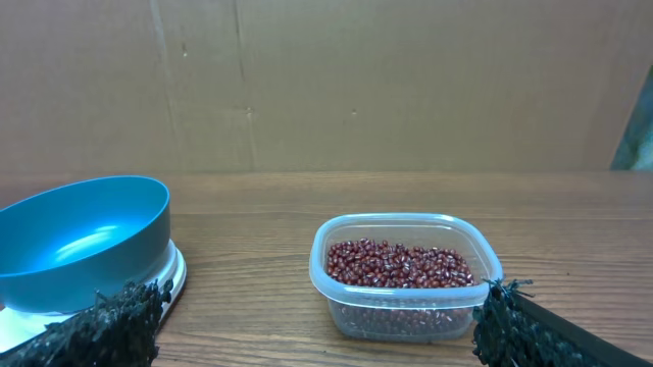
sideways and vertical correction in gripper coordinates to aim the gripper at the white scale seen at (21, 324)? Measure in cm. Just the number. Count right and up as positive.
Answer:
-26.4, -16.2
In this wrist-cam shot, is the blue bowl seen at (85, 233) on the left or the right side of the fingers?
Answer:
left
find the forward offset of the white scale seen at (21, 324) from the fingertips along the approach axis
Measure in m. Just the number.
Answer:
0.135
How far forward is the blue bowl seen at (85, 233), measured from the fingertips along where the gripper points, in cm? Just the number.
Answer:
24.1
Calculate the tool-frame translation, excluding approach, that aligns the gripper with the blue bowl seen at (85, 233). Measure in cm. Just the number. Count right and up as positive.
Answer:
-27.3, -13.8
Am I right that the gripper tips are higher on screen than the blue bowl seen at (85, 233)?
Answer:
no
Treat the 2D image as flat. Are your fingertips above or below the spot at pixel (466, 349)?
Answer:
above
